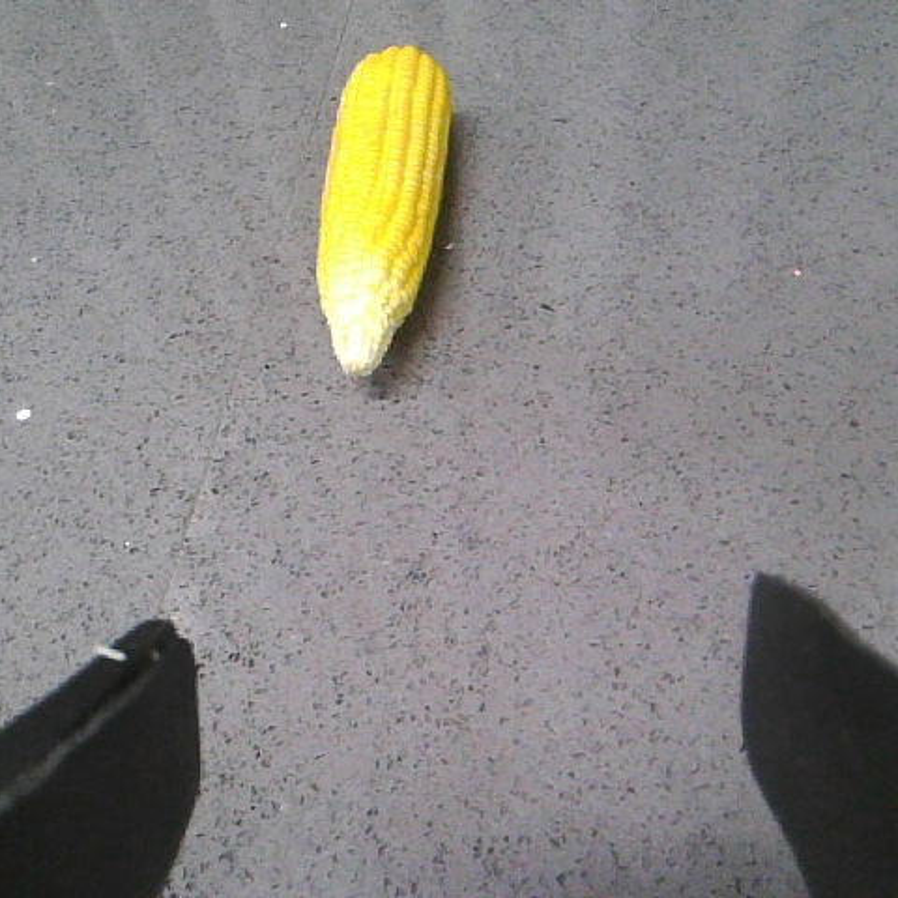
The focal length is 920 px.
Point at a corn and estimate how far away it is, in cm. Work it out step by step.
Pixel: (382, 188)
Opposite edges: (323, 200), (435, 221)
Size in pixels = √((435 − 323)² + (221 − 200)²) = 114 px
True size ≈ 4.6 cm
Depth = focal length × true size ÷ size in pixels = 920 × 4.6 ÷ 114 = 37.1 cm
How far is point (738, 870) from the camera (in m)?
0.251
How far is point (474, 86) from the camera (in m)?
0.484
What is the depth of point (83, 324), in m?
0.389
